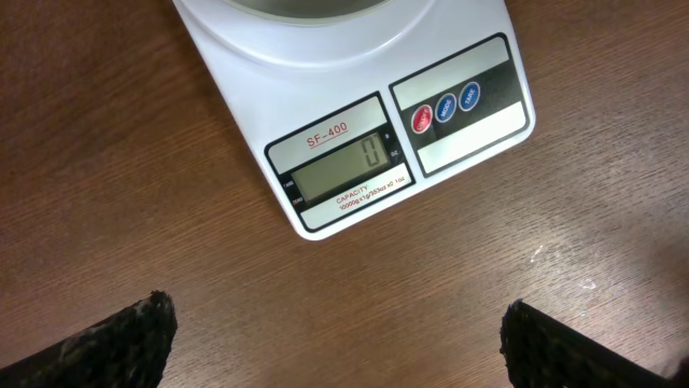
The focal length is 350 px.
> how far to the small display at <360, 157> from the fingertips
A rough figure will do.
~11 centimeters
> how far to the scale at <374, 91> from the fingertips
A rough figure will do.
~12 centimeters
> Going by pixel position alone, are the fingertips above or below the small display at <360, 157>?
below
